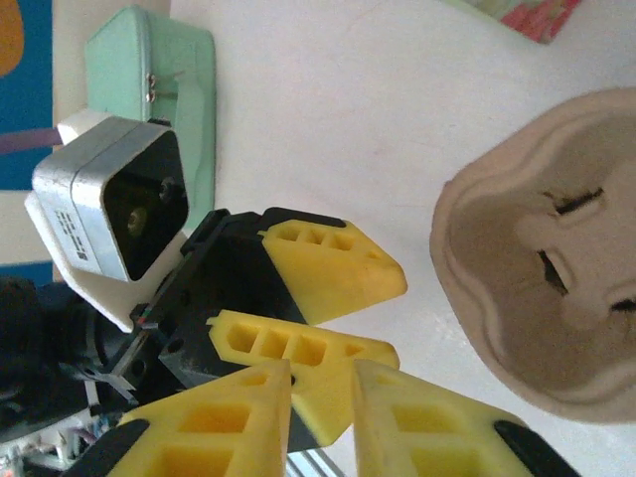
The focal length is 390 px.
Would point <308, 249> be more than 10 inches from the camera in this shot?
Answer:
no
Tell me which of point <174, 384> and point <191, 49> is more distant from the lens.
Answer:
point <191, 49>
For this photo, is point <90, 177> or point <186, 403> closer to the camera?
Answer:
point <186, 403>
